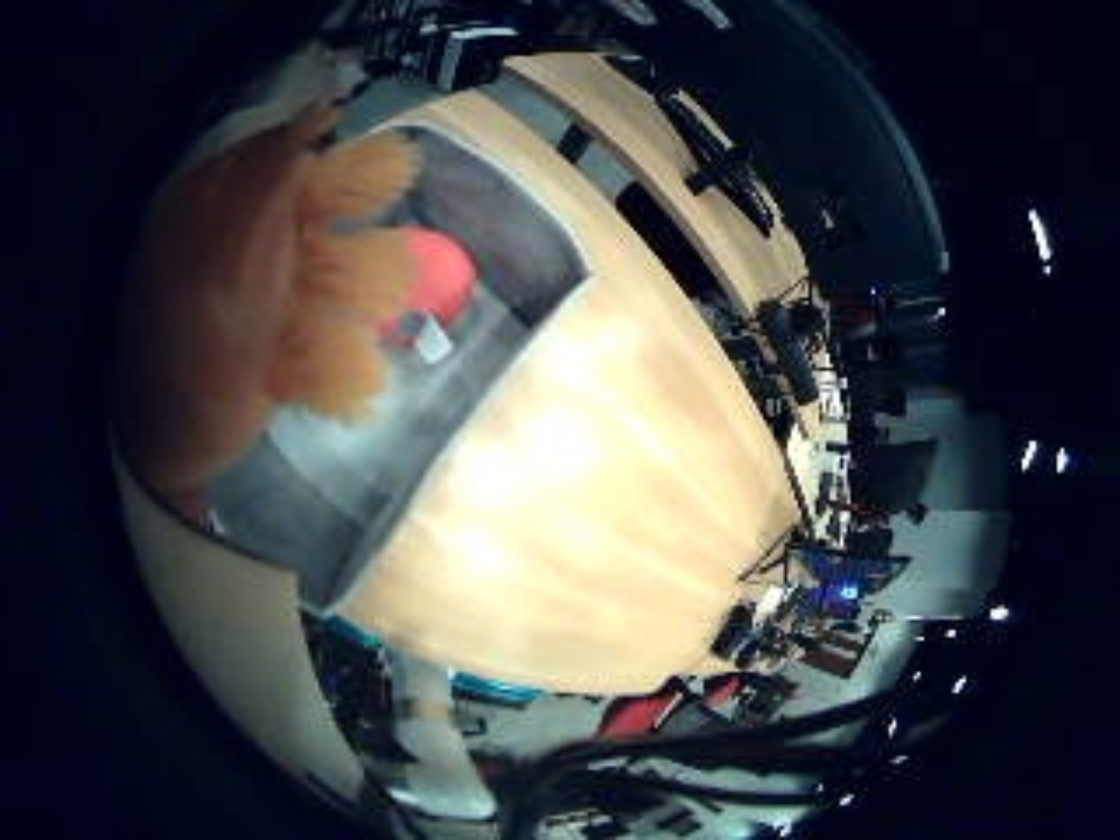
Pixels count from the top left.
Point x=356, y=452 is 38 millimeters above the tabletop.
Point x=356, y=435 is 37 millimeters above the tabletop.
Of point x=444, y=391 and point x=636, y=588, point x=636, y=588 is lower.
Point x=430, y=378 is 30 millimeters above the tabletop.
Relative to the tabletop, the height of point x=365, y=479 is 40 millimeters.
